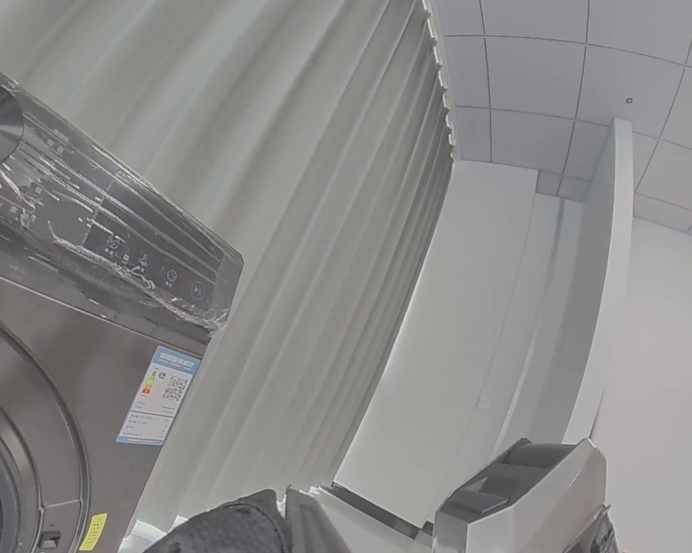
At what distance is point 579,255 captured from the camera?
2.580m

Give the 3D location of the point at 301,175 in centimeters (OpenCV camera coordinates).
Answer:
(-13.5, -32.3, 109.1)

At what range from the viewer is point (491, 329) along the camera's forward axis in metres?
2.512

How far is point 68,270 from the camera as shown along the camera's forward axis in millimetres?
208

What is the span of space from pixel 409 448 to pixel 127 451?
2376 mm

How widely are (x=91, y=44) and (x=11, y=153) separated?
58.9 centimetres

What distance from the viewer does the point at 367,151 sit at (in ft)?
4.850

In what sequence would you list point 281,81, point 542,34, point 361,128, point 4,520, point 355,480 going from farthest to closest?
point 355,480 > point 542,34 > point 361,128 > point 281,81 > point 4,520

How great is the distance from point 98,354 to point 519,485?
1.137 feet

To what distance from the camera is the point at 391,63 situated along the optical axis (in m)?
1.549

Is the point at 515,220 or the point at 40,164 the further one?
the point at 515,220

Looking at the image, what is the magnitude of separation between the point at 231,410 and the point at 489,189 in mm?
2674

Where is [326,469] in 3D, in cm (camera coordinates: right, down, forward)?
(-8.7, 125.6, 208.4)

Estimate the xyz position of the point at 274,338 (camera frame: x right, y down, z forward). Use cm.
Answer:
(-24.9, 21.6, 120.0)

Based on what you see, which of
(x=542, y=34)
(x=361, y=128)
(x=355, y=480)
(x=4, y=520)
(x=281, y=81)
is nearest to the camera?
(x=4, y=520)

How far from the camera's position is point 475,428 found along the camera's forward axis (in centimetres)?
233.8

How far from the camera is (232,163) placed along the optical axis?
85.0 cm

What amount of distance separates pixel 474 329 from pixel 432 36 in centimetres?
198.7

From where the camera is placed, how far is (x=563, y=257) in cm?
264.8

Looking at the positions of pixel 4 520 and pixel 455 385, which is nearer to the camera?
pixel 4 520

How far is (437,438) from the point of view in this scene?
2312 mm

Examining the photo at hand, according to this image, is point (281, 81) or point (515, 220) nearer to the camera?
point (281, 81)

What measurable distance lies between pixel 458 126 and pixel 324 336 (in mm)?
2126
